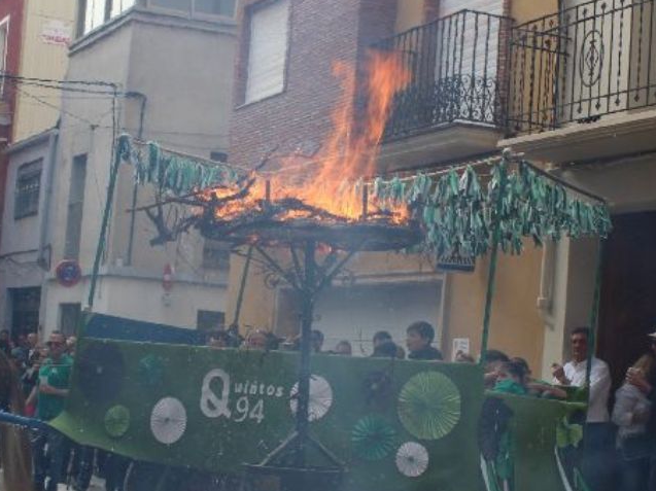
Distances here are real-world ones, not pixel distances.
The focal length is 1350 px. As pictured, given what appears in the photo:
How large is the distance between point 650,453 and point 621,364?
142cm

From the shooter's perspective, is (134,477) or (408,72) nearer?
(134,477)

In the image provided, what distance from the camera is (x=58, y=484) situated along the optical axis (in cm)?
1531

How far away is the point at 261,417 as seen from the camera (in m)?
9.43

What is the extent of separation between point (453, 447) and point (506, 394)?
633mm

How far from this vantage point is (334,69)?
1615cm

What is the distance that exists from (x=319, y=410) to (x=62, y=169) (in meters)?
20.3

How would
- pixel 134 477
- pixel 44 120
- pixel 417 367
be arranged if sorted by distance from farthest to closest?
1. pixel 44 120
2. pixel 134 477
3. pixel 417 367

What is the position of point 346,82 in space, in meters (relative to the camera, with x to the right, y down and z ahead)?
(0.22, -1.91, 15.93)

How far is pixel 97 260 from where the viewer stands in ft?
32.2

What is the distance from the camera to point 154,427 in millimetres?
9869

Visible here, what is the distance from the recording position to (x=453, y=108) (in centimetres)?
1382

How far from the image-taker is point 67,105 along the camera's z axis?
28.7 metres

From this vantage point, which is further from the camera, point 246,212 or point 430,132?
point 430,132

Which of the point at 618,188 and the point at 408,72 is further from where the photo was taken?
the point at 408,72

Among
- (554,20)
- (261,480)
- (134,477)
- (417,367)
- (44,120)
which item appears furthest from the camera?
(44,120)

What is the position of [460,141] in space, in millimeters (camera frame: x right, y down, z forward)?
(1296, -1015, 13289)

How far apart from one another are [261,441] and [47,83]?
22.5m

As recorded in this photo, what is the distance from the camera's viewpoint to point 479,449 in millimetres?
8913

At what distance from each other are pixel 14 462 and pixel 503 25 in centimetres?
664

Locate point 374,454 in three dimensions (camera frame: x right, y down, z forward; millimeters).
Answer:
(310, 1399, 9011)

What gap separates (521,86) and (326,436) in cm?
558

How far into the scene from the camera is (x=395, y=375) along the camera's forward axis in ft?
29.5
